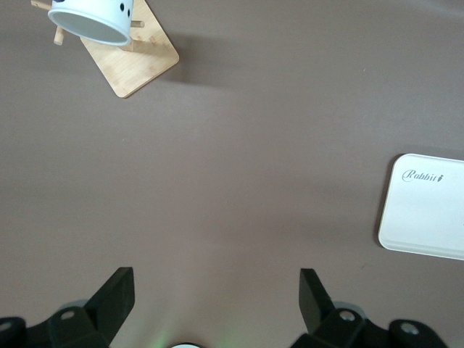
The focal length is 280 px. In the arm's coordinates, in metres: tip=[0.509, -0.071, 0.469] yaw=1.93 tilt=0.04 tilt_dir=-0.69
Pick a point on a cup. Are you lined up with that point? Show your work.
Cup: at (87, 18)
Where the gripper would land: (238, 181)
Error right in the picture ≈ -0.182 m
Error up in the picture ≈ 0.244 m
Picture right, in the arm's axes = (cos(yaw), sin(yaw)) = (cos(1.93), sin(1.93)) = (-0.352, 0.936)
Picture up, in the arm's axes = (-sin(yaw), cos(yaw)) = (-0.936, -0.352)
Move = error right × picture right + error up × picture up = -0.182 × (-0.352, 0.936) + 0.244 × (-0.936, -0.352) = (-0.164, -0.256) m
Target = tip + move = (0.509, -0.071) + (-0.164, -0.256) = (0.345, -0.327) m
Length of the move = √((-0.164)² + (-0.256)²) = 0.304 m
Lined up (within 0.02 m)? 0.304 ≥ 0.02, so no
